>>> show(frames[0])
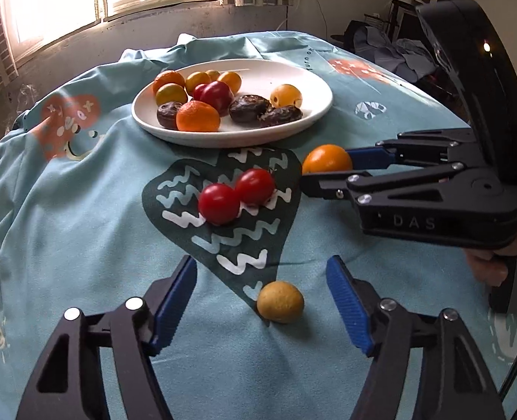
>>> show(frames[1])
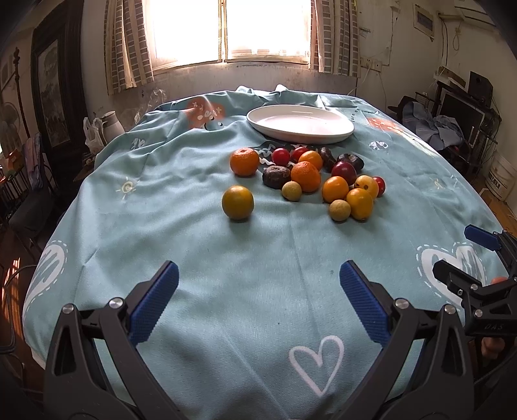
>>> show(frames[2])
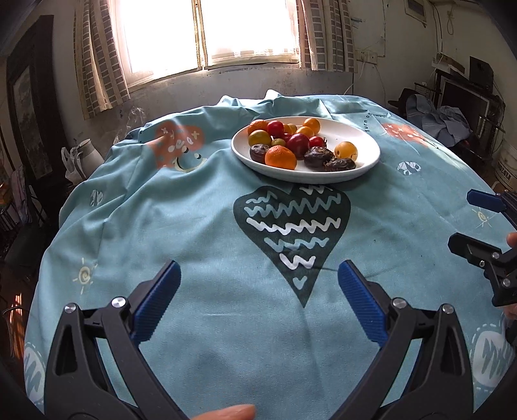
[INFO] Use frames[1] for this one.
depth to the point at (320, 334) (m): 0.13
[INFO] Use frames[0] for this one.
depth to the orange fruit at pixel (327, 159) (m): 0.16
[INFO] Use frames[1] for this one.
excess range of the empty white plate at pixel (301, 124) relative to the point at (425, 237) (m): 0.27
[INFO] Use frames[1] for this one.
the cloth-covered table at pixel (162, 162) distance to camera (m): 0.34
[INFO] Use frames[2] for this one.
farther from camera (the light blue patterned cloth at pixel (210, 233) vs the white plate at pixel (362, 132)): white plate
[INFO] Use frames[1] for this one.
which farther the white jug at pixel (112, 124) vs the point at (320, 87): point at (320, 87)
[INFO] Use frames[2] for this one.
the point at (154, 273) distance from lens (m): 0.18
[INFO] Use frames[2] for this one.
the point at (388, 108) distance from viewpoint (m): 1.08
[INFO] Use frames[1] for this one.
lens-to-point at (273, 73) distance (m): 1.07
